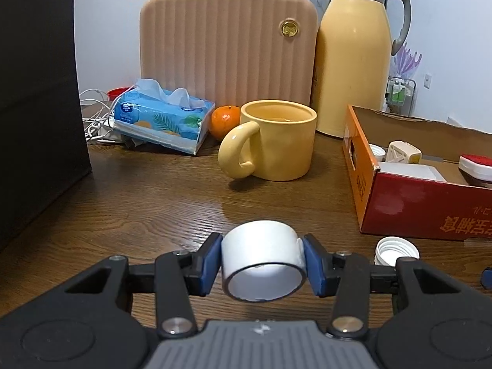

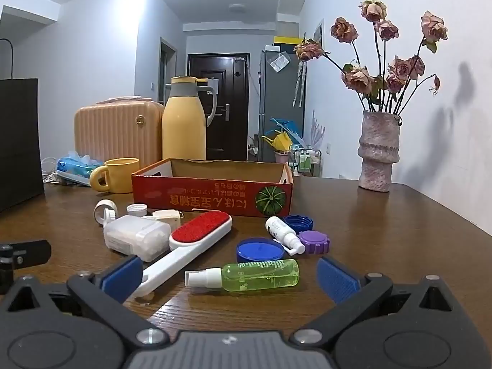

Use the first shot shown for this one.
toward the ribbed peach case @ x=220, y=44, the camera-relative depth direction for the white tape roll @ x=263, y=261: farther
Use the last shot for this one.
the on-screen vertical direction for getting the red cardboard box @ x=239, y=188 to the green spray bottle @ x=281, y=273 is down
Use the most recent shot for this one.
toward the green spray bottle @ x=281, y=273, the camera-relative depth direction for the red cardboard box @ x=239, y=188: closer
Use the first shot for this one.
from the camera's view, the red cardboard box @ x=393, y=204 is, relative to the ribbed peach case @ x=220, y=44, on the right.
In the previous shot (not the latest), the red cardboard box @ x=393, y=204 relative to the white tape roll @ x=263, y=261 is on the right.
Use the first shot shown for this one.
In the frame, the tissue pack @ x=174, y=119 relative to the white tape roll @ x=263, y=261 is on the left.
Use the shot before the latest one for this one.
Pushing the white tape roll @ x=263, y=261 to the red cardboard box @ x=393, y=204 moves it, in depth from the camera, farther
